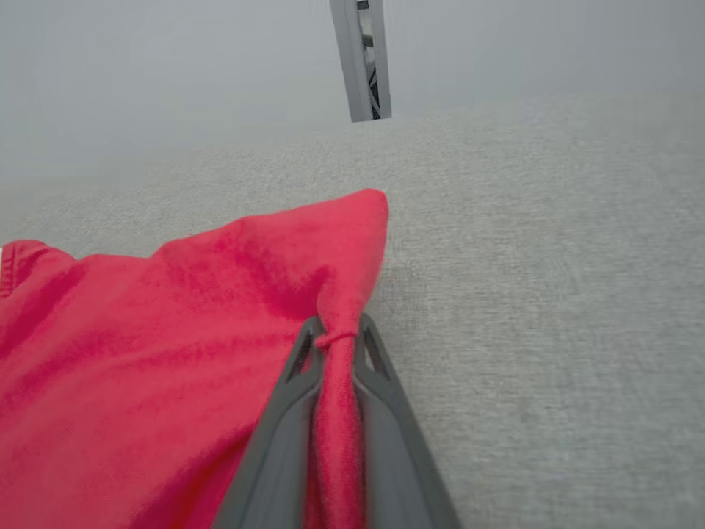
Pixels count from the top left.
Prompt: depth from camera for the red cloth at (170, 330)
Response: 14.4 cm

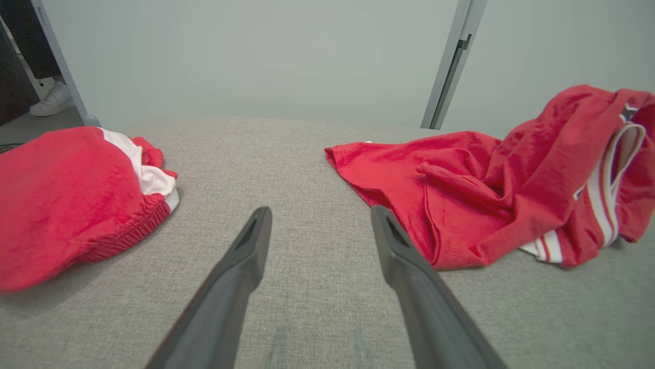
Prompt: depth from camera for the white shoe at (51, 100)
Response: 116.8 cm

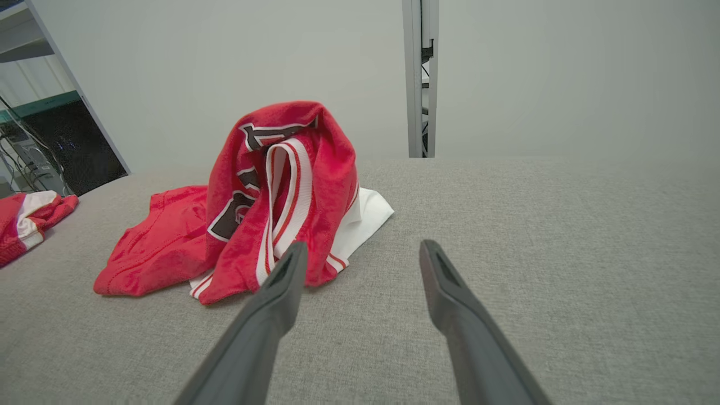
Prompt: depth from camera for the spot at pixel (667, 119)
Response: 53.9 cm

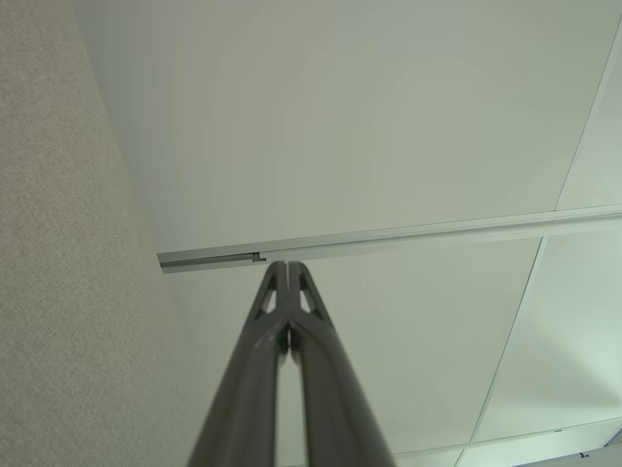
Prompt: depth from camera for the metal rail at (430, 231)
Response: 79.2 cm

